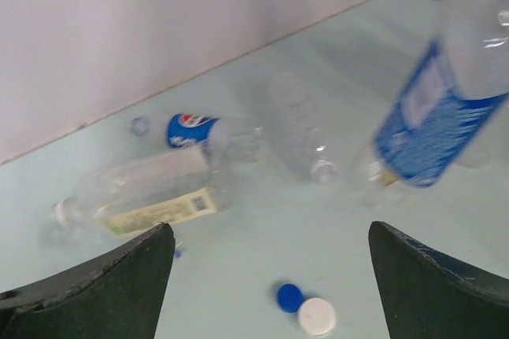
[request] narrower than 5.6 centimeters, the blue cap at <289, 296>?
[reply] yes
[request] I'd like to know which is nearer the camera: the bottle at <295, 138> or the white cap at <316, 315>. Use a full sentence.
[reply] Between the white cap at <316, 315> and the bottle at <295, 138>, the nearer to the camera turns out to be the white cap.
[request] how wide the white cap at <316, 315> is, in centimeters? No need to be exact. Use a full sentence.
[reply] A gripper closing on the white cap at <316, 315> needs an opening of about 4 centimeters.
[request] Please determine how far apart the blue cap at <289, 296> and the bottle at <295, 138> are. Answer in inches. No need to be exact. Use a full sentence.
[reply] In the real scene, the blue cap at <289, 296> and the bottle at <295, 138> are separated by 9 inches, point to point.
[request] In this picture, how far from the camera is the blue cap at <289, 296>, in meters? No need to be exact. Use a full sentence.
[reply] Along the camera's viewing axis, the blue cap at <289, 296> is 0.38 meters out.
